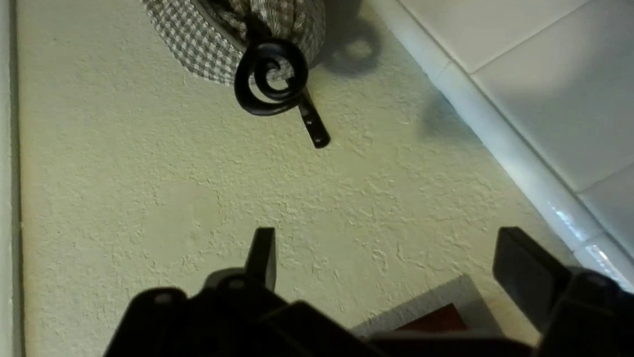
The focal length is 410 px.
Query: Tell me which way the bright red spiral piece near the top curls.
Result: The spiral piece near the top is black, not bright red.
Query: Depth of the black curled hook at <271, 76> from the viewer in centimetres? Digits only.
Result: 27.6
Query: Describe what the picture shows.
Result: A dark gripper reaches toward a textured cream-coloured wall edged by white tiles, with a black spiral hook and some checkered fabric near the top and a grey and dark red item partly visible at the bottom.
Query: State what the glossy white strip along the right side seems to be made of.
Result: It seems to be made of glazed ceramic tile.
